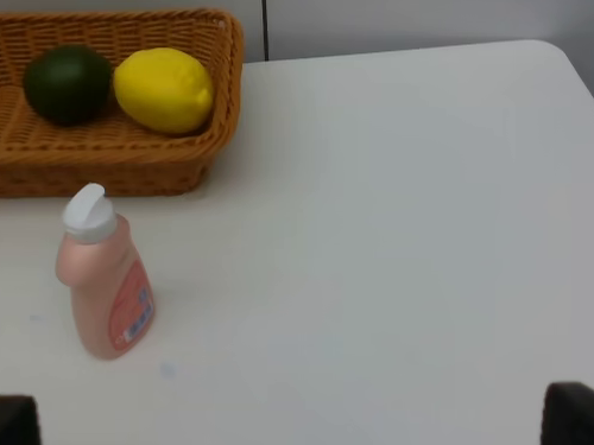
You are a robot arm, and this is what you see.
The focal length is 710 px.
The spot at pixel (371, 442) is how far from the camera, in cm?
Around 40.8 cm
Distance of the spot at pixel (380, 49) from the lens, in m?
Around 0.710 m
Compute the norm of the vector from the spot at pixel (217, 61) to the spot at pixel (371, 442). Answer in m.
Around 0.358 m
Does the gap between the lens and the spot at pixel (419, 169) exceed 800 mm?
No
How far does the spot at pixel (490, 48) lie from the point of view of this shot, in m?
Around 0.697 m
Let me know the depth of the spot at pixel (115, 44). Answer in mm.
Around 635 mm
